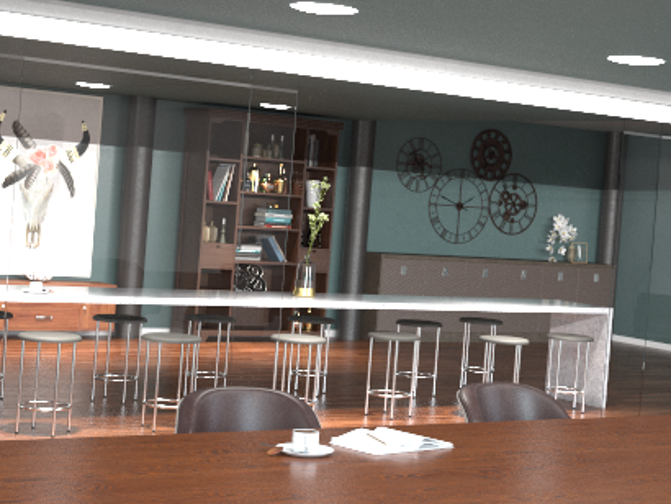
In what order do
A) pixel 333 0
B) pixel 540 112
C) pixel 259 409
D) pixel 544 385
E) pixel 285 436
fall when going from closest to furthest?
pixel 285 436 < pixel 259 409 < pixel 333 0 < pixel 540 112 < pixel 544 385

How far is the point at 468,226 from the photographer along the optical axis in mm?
14483

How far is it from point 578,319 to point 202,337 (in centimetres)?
445

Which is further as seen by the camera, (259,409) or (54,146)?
(54,146)

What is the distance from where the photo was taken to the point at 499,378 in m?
11.3

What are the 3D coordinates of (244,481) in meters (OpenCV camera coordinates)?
(-0.20, 0.51, 3.24)

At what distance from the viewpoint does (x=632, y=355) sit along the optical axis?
7.84m

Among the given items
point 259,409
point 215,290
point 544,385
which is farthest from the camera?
point 544,385

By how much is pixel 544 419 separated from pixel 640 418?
35 cm

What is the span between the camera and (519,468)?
142 inches

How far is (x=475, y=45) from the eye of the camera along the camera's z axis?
617 cm

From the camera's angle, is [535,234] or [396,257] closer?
[396,257]

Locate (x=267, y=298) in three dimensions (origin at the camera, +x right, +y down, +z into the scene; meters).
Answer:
(-0.30, 0.21, 6.61)

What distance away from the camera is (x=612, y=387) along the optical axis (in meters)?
7.77

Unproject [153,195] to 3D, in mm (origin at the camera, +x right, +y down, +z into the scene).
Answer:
(-771, -241, 6264)

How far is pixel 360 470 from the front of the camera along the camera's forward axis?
3.45 metres

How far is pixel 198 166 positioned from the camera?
20.9 feet

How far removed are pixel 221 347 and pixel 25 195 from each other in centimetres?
112

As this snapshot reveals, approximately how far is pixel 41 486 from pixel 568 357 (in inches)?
299

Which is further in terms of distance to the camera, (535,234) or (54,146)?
(535,234)

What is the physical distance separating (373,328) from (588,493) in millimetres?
10177

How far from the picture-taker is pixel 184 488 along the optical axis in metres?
3.13

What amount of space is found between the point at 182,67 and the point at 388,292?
24.4ft
